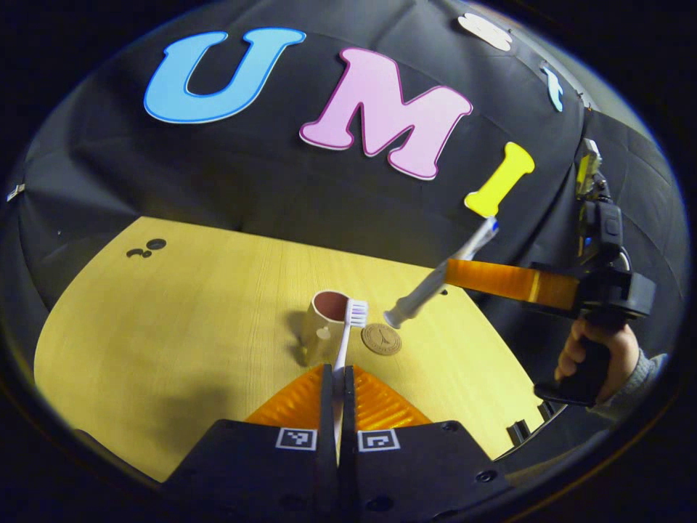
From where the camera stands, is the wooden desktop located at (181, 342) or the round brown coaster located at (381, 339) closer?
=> The wooden desktop.
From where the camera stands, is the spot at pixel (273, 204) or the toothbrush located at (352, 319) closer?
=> The toothbrush located at (352, 319).
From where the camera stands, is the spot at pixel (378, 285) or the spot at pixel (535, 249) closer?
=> The spot at pixel (378, 285).
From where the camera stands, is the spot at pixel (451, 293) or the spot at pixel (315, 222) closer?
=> The spot at pixel (315, 222).
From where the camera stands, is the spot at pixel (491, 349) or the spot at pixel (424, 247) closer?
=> The spot at pixel (491, 349).
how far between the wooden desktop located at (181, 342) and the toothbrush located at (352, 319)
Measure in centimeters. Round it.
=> Approximately 31 centimetres.
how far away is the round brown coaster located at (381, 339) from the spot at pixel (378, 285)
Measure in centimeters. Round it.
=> Roughly 20 centimetres.
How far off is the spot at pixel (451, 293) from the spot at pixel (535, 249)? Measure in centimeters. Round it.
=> Approximately 51 centimetres.
